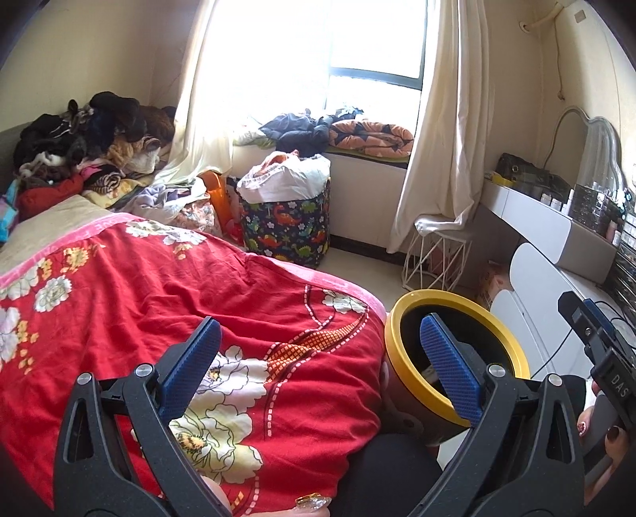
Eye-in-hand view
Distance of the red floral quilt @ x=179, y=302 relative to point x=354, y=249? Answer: 140.8 centimetres
